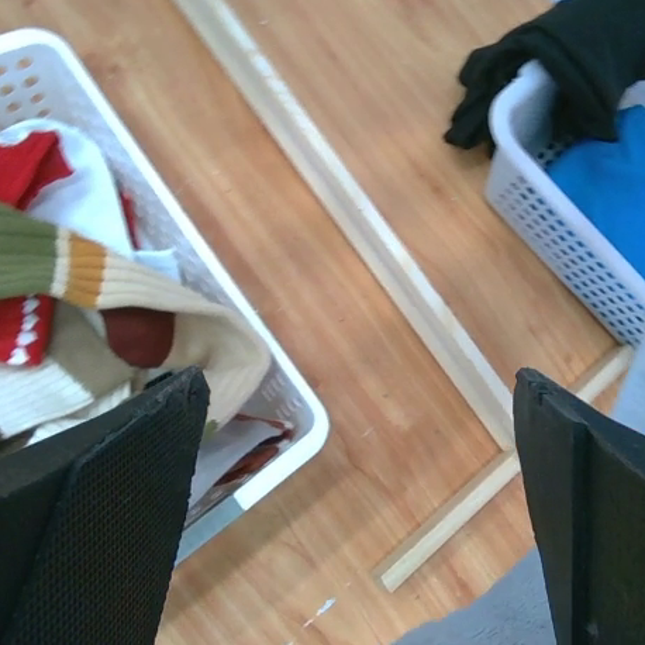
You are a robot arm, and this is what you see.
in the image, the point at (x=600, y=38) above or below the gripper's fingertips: above
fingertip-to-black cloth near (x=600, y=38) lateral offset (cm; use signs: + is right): 16.0
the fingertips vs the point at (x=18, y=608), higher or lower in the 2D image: higher
